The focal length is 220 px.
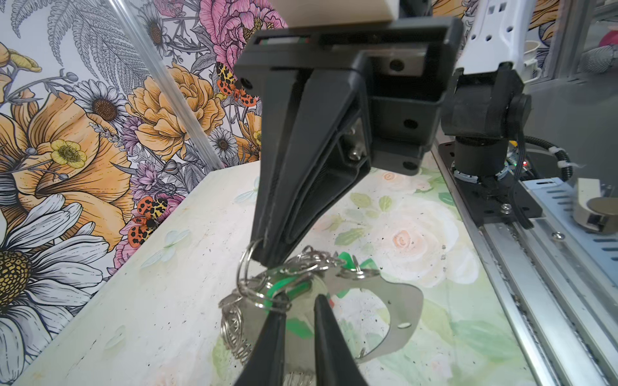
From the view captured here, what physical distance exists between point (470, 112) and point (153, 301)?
570 millimetres

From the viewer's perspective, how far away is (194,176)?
808 mm

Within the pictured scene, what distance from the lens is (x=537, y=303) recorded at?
0.208 m

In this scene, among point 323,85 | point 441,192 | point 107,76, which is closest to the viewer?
point 323,85

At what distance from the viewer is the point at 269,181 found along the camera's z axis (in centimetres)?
8.9

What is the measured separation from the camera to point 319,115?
0.274 ft

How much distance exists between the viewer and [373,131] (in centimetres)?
11.6

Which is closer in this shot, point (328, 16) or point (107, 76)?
point (328, 16)

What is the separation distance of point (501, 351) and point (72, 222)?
0.751 m

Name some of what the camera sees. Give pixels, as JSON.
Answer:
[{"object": "keyring", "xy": [401, 301]}]

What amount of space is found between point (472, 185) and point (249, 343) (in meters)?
0.369

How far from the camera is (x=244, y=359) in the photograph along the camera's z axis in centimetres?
11.3

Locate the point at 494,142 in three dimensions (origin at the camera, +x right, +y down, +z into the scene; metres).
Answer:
(0.262, -0.055, 0.292)

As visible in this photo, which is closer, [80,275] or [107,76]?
[80,275]

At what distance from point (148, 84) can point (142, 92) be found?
0.042 m

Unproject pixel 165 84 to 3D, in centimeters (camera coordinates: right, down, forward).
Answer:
(-45.4, -31.9, 72.7)

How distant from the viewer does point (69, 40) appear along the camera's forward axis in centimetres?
52.3

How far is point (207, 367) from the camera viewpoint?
269 millimetres
